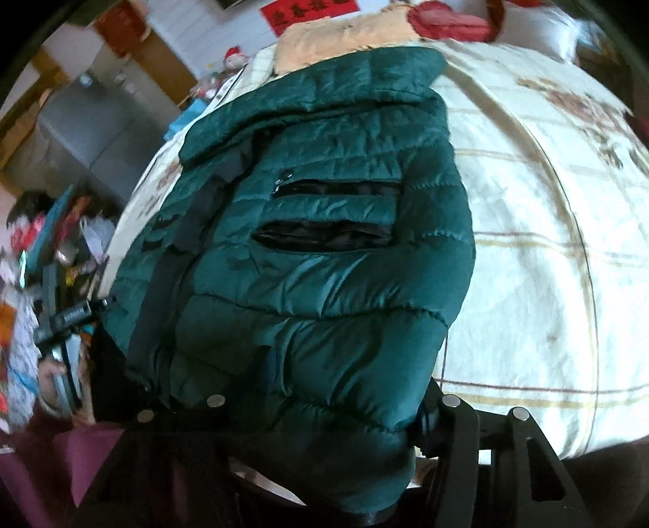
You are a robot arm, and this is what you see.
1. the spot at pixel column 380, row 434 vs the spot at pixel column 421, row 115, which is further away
The spot at pixel column 421, row 115.
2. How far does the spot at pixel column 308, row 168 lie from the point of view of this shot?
~0.196 metres.
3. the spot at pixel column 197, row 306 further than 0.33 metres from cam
No.
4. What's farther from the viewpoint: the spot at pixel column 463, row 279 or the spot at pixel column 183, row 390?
The spot at pixel column 183, row 390.
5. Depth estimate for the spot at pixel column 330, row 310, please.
~0.123 metres.
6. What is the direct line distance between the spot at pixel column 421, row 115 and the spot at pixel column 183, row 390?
~0.302 metres.
